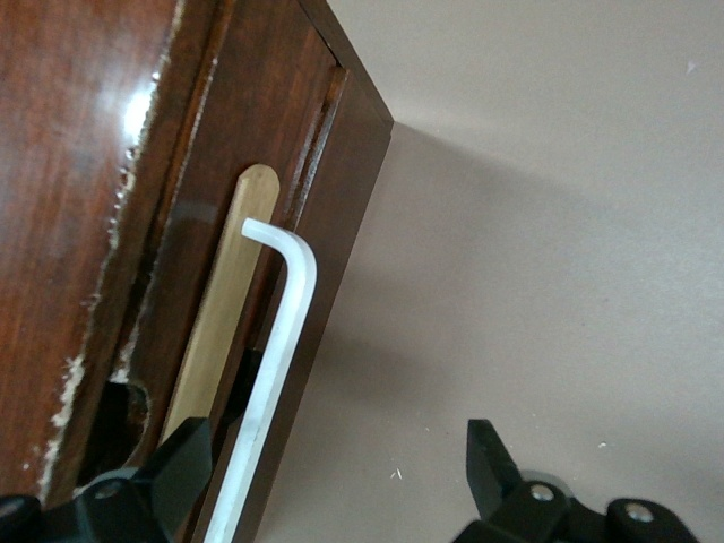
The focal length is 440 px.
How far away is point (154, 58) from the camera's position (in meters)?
0.113

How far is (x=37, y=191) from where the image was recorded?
0.396 ft

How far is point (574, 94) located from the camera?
10.91 inches

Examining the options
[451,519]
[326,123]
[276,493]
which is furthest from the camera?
[276,493]

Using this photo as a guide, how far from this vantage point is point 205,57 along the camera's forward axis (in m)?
0.126

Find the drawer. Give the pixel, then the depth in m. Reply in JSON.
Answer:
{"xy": [247, 113], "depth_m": 0.152}

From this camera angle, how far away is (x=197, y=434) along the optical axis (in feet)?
0.455

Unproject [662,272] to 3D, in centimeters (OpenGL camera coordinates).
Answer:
(18.0, 0.3, -26.4)

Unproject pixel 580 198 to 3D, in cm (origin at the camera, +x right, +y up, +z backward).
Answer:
(13.6, 4.9, -27.6)

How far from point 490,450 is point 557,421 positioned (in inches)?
7.09

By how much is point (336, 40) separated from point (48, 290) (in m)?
0.151

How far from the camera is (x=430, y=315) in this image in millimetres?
302

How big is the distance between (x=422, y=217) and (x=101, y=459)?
22.7 cm

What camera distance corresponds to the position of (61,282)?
0.120m

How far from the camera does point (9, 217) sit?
123 millimetres

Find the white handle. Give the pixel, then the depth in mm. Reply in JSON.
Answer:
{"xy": [273, 375], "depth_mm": 166}

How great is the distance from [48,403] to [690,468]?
324 mm

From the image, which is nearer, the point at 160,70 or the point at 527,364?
the point at 160,70
